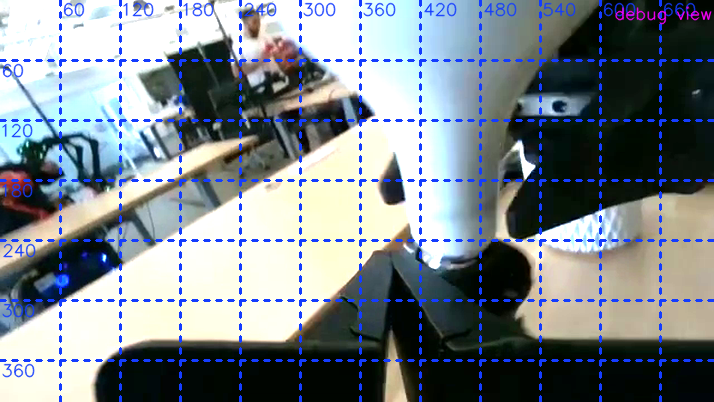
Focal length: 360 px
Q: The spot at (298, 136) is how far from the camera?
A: 11.8 feet.
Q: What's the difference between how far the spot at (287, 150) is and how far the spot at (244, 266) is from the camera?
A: 9.1 feet.
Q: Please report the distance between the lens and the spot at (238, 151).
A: 7.0 feet.
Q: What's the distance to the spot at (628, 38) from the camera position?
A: 0.4 feet.
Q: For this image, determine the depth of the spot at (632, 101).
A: 0.4 feet.
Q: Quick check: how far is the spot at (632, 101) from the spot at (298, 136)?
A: 11.8 feet.
